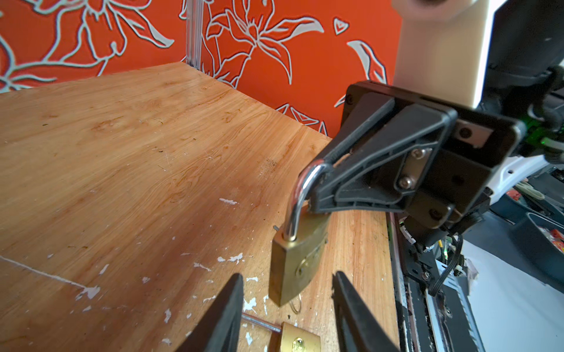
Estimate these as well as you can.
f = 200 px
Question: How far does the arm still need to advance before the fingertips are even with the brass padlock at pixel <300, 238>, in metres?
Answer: About 0.014 m, forward only.

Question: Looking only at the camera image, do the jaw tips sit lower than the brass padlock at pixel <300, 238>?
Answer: Yes.

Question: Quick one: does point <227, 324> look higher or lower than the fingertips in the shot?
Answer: In the shot, point <227, 324> appears lower than the fingertips.

